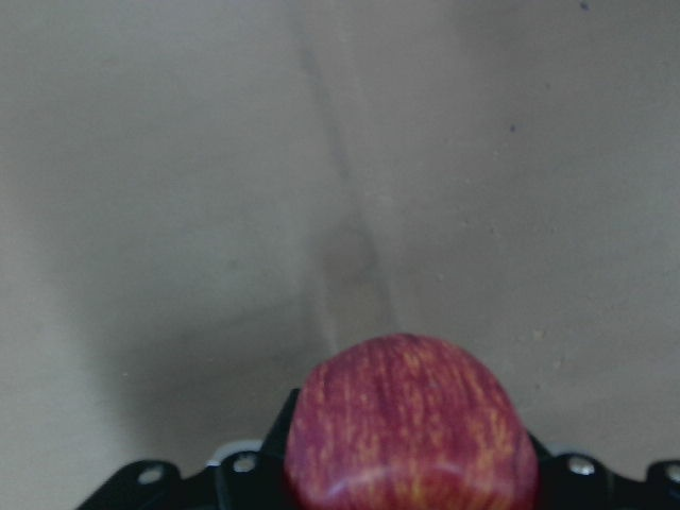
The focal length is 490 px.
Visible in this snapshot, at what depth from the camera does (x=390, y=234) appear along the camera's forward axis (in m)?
0.171

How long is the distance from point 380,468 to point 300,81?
0.403ft

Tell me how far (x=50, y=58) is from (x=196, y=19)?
0.170 ft

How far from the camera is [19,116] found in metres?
0.169

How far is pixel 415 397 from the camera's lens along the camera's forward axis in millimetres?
113

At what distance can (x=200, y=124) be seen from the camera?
168 millimetres

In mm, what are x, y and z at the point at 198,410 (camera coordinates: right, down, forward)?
(-53, 57, 181)

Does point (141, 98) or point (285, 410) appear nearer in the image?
point (285, 410)

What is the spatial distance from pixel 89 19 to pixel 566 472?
0.193 metres

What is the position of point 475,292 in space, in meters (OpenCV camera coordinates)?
(0.047, 0.013, 0.174)

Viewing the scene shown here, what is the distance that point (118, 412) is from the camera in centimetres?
18.2

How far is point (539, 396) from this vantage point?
0.178 m

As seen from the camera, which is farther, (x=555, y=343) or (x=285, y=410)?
(x=555, y=343)

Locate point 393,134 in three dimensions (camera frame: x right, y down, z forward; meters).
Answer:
(0.017, -0.042, 0.167)

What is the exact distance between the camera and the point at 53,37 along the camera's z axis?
16.6 cm

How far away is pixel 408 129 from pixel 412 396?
0.093 m

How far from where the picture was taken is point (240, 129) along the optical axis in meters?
0.168

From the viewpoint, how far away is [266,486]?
0.105 meters

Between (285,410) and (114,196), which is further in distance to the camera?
(114,196)

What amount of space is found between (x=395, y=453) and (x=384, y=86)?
11.6 cm

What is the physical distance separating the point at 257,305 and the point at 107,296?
0.177 ft
